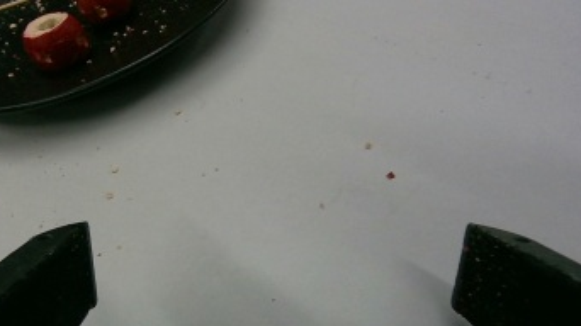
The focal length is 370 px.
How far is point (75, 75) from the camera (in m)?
0.178
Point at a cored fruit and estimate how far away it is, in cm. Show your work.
Position in the image: (55, 41)
Opposite edges: (29, 54), (82, 27)
Apparent span = √((82 - 29)² + (54 - 27)²) = 59 px
Real span ≈ 2.9 cm
Distance from the camera = focal length · real span / apparent span = 370 · 2.9 / 59 = 18.2 cm
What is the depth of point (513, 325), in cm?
7.1
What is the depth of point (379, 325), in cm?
10.2
